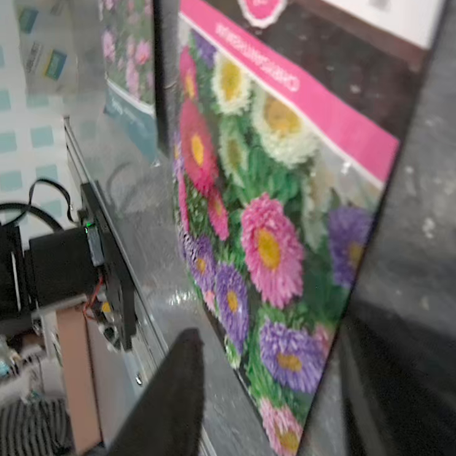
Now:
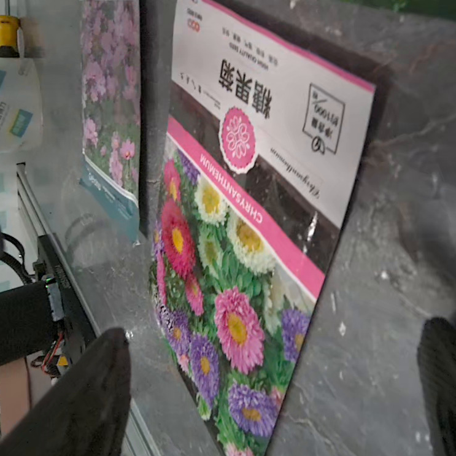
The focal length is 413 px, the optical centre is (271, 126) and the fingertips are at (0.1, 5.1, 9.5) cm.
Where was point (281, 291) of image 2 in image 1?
[326, 184]
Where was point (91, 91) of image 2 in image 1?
out of view
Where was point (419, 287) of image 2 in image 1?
out of view
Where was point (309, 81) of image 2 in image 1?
out of view
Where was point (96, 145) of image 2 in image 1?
[114, 60]
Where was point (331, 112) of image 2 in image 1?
out of view
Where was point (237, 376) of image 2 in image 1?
[269, 312]
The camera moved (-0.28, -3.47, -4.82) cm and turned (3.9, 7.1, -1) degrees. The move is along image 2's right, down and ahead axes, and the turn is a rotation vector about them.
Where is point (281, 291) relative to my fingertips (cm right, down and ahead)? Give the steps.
Same point in image 1: (326, 184)
Lens distortion: small, but non-square pixels can throw off triangulation
Depth by eye ≈ 14.4 cm
Right of the camera ≈ 0.3 cm
Down from the camera ≈ 5.4 cm
From the fingertips = (right, down, depth) − fingertips = (0.3, 5.4, 14.4) − (0.1, 5.1, 9.5) = (0.2, 0.3, 4.9) cm
Would the fingertips close on that exact spot? no
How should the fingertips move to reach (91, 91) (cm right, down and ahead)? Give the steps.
Same point in image 1: out of view, so can't triangulate
Depth by eye ≈ 28.6 cm
Right of the camera = (x − centre x) × depth / focal length = (91 − 271) × 28.6 / 413 = -12.5 cm
Down from the camera = (y − centre y) × depth / focal length = (91 − 126) × 28.6 / 413 = -2.4 cm
From the fingertips = (right, down, depth) − fingertips = (-12.5, -2.4, 28.6) − (0.1, 5.1, 9.5) = (-12.6, -7.5, 19.1) cm
Would the fingertips close on that exact spot? no
